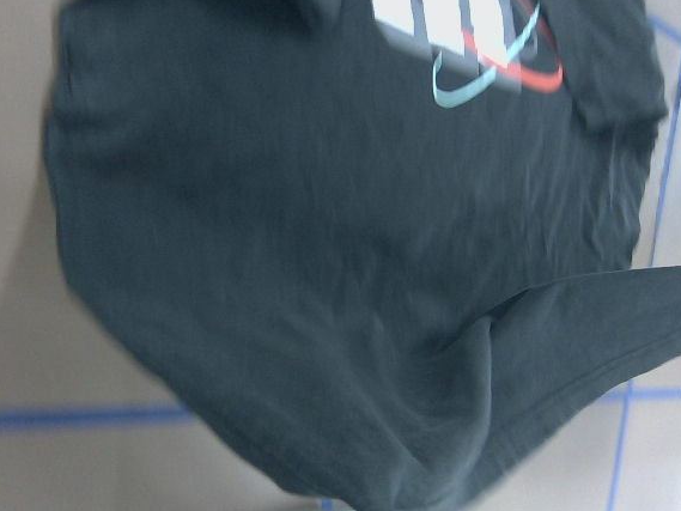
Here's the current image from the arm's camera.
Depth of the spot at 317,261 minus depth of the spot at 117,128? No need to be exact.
0.08m
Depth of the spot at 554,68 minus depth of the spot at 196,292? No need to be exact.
0.16m
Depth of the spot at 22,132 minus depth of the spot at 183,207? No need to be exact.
-0.05m
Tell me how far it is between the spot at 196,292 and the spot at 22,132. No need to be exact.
0.13m
